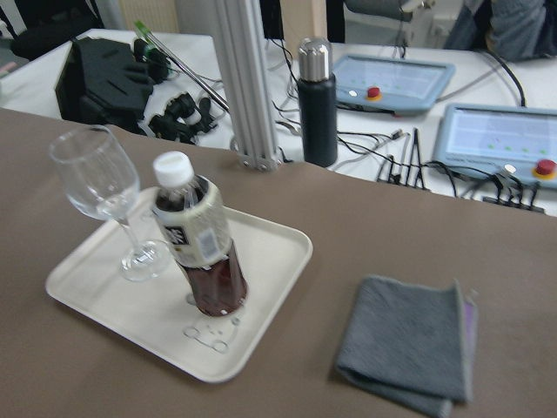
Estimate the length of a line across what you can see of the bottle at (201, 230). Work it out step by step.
Physical size ≈ 5.6 cm
Opposite edges: (172, 243), (226, 221)
Size in pixels = √((226 - 172)² + (243 - 221)²) = 58 px
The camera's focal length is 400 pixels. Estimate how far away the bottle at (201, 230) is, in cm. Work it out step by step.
Depth = focal length × physical size / size in pixels = 400 × 5.6 / 58 = 38.6 cm
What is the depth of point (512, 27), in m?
0.976
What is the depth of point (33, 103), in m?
1.199
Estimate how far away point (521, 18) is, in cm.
96.0
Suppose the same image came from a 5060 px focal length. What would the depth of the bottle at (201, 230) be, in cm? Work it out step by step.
Depth = focal length × physical size / size in pixels = 5060 × 5.6 / 58 = 488.6 cm
